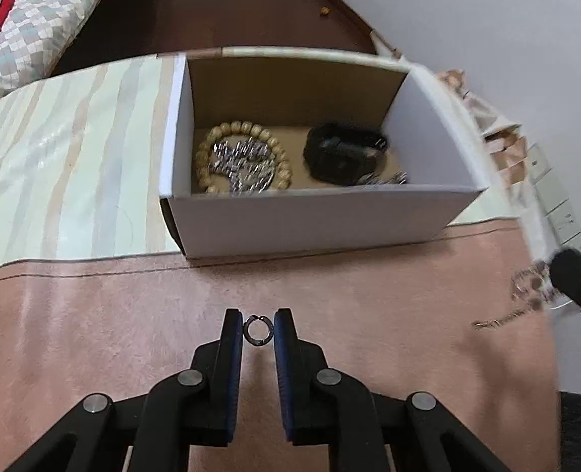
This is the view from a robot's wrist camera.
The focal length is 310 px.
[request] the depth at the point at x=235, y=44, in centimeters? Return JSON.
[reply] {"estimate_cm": 105.0}
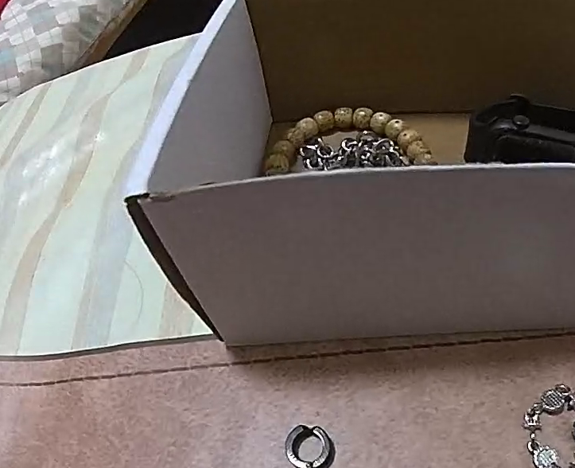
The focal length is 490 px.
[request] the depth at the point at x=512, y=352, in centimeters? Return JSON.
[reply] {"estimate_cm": 13.1}
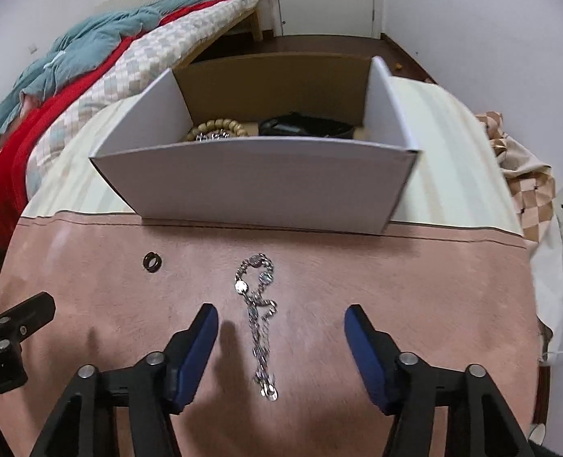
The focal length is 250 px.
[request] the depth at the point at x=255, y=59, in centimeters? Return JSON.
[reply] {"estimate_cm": 16.5}
